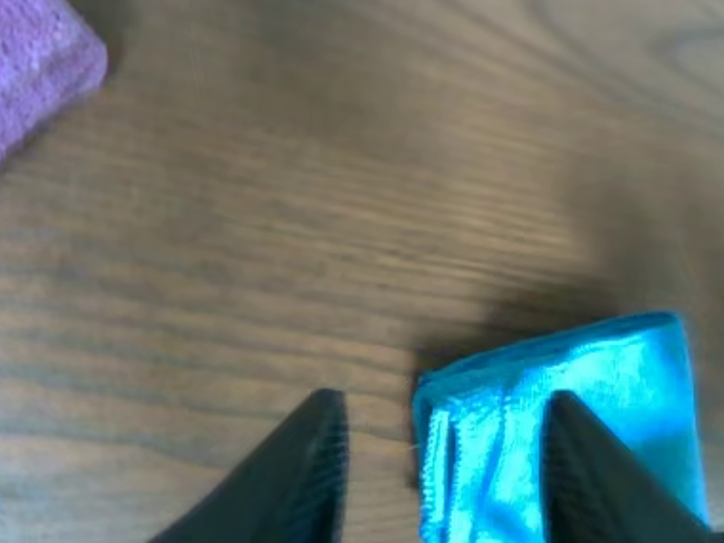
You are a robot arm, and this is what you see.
depth to the cloth at (616, 361): 27 cm.
sideways alignment to the cloth at (616, 361): Right: 8 cm.
